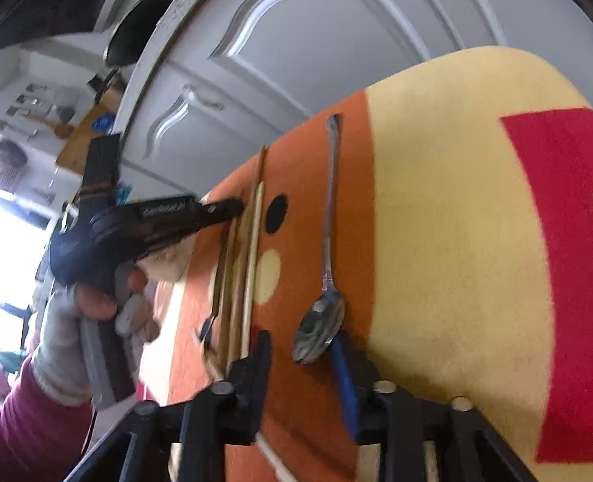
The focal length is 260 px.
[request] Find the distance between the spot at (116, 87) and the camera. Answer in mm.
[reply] 755 mm
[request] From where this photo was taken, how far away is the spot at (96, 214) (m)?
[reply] 0.144 m
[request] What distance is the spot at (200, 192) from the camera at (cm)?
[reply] 89.2 cm
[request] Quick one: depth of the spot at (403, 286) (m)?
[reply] 0.112 m
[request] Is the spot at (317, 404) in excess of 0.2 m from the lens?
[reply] No
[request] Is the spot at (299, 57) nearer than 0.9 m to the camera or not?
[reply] Yes
